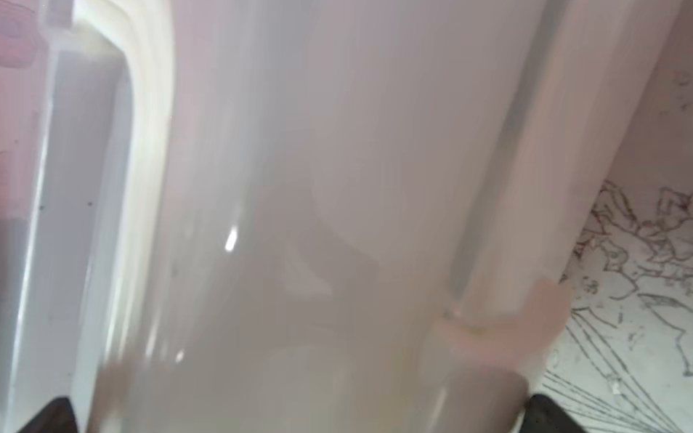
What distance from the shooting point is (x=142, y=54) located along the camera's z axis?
2.66 inches

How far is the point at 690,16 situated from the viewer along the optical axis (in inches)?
5.18

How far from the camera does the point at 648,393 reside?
148 millimetres

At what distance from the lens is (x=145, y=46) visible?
67 mm

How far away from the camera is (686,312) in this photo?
14.0 cm

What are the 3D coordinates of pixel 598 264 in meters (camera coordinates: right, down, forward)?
(0.072, 0.012, 0.153)

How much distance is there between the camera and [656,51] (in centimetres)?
13.7

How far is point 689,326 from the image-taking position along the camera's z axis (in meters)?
0.141

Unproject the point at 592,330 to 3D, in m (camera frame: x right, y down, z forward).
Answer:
(0.070, 0.030, 0.155)

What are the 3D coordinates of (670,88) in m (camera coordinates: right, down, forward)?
(0.085, -0.032, 0.136)

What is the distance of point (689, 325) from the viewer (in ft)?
0.460

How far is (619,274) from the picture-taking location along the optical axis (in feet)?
0.489
